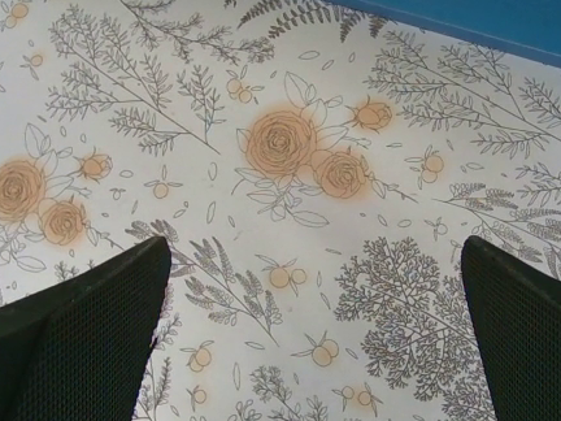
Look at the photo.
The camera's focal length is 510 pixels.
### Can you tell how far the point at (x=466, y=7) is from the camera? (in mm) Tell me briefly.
Maybe 279 millimetres.

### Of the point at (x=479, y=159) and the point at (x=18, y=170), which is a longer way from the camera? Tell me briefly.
The point at (x=18, y=170) sits farther back.

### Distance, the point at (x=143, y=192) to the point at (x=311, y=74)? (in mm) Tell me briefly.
Looks like 123 millimetres.

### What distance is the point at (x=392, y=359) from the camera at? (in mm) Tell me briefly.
The depth is 266 millimetres.

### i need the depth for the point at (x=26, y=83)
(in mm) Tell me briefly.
Approximately 345 millimetres.

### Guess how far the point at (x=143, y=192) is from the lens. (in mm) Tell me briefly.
I'd say 313 millimetres.

